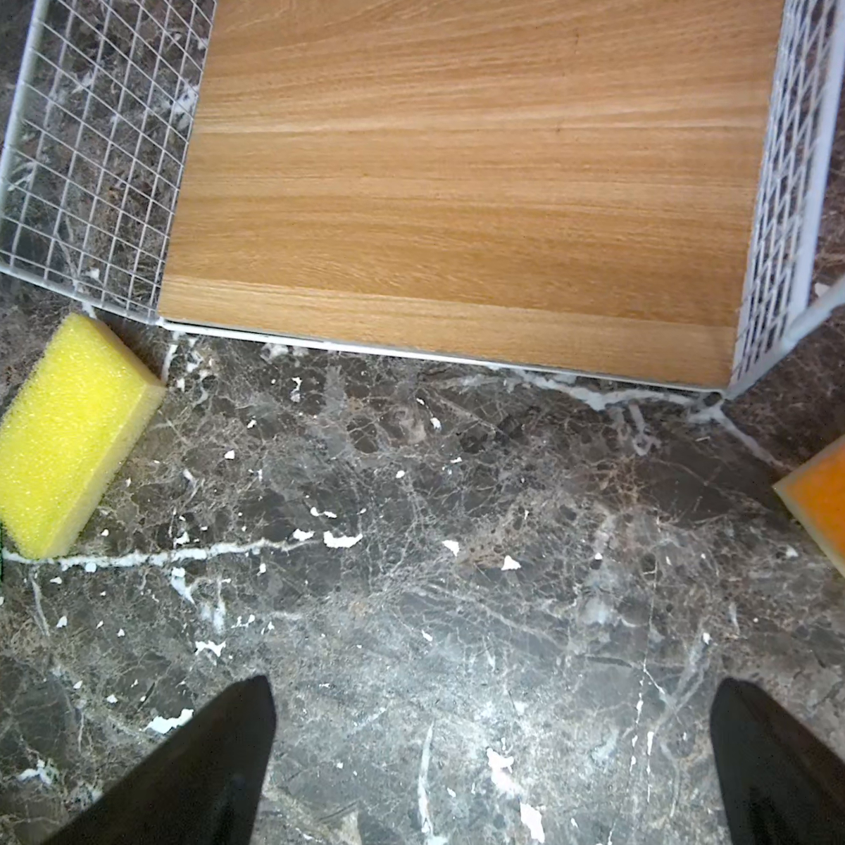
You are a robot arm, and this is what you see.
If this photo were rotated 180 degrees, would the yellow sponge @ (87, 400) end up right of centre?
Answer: yes
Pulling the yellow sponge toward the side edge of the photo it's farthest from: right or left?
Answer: right
